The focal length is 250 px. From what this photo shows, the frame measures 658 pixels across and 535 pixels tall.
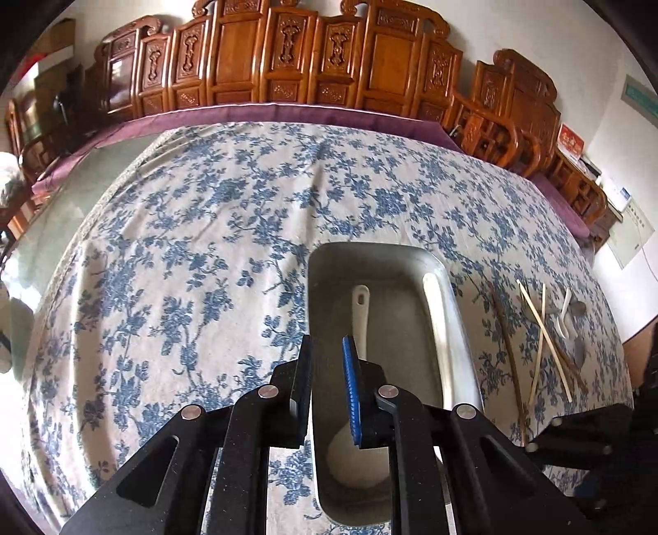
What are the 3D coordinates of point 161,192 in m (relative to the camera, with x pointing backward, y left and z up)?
(-0.306, 0.253, 0.132)

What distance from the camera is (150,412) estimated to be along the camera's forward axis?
151mm

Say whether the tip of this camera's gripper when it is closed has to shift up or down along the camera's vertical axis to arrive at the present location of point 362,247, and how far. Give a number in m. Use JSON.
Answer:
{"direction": "up", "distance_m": 0.062}

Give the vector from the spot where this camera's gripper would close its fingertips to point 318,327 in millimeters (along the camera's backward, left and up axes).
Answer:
(-88, 9, -7)

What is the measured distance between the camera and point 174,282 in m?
0.23

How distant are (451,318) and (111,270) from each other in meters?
0.36

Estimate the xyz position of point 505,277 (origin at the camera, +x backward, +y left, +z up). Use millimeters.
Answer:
(-292, -247, 3)

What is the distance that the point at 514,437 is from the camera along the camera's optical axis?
0.17 metres

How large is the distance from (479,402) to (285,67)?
125.9 centimetres

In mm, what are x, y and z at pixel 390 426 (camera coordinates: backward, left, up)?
(-66, -19, -44)

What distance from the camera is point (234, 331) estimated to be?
0.21 meters

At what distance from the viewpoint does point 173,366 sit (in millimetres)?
179

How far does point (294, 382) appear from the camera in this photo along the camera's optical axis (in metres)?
0.09

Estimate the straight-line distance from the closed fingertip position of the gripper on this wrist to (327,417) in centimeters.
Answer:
8.2

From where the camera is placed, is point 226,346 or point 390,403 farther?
point 226,346

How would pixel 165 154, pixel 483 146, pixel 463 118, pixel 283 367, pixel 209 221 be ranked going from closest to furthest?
pixel 283 367, pixel 209 221, pixel 165 154, pixel 483 146, pixel 463 118

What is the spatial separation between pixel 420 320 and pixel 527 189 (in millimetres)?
632

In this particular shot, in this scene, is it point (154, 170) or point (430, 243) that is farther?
point (154, 170)

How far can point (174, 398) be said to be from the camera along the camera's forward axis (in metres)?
0.16

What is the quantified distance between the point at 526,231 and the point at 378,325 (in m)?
0.40

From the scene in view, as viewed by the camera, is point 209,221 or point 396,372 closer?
point 396,372

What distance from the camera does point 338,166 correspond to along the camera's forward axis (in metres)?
0.39

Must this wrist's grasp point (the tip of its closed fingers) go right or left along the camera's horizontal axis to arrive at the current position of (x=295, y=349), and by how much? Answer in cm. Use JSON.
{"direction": "left", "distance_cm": 2.8}

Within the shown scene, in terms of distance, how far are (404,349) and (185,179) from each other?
0.38 m

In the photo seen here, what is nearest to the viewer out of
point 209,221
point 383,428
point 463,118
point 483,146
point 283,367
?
point 383,428

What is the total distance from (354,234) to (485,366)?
0.21 meters

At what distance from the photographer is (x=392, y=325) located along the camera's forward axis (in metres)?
0.23
